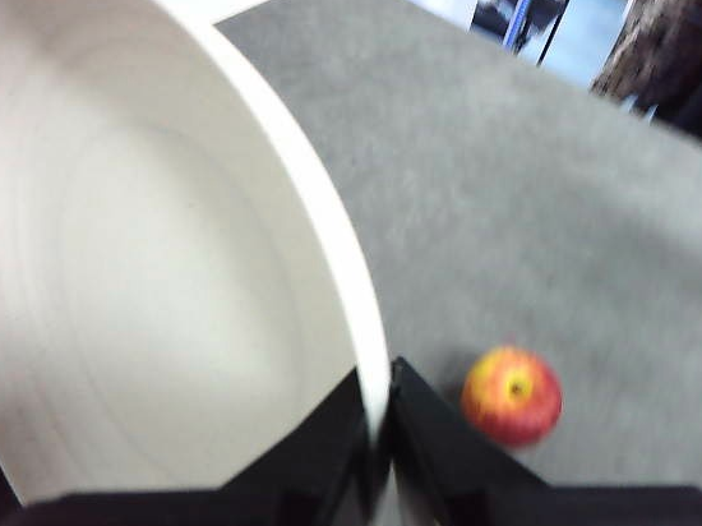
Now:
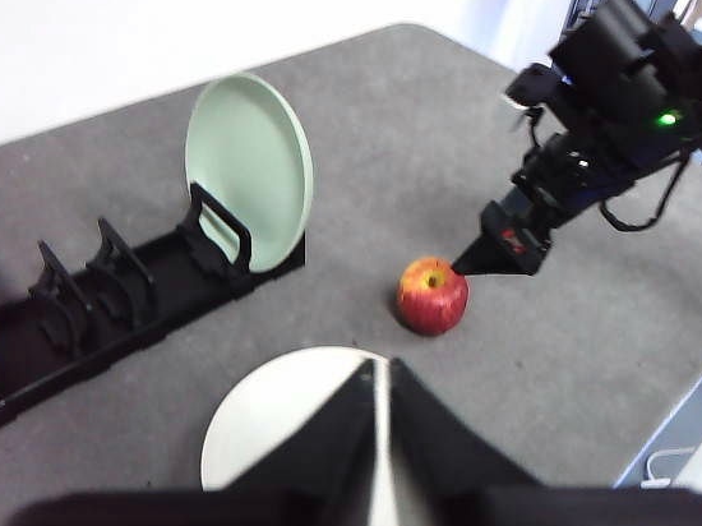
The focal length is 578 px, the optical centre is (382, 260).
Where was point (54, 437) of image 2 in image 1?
out of view
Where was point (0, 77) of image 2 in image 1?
out of view
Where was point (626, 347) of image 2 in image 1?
out of view
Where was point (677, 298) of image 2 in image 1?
out of view
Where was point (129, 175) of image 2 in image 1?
hidden
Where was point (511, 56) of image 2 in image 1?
[442, 1]
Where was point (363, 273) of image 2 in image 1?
hidden
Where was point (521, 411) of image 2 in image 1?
out of view
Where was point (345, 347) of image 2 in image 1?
hidden
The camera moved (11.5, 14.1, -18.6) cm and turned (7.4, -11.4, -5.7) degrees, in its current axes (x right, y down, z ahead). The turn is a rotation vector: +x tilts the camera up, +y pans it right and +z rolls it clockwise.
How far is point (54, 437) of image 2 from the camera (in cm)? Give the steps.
Match in image 1: out of view, so can't triangulate
Depth by eye ~ 48.4 cm
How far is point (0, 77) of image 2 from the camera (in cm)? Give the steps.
Match in image 1: out of view, so can't triangulate
Depth by eye ~ 71.6 cm
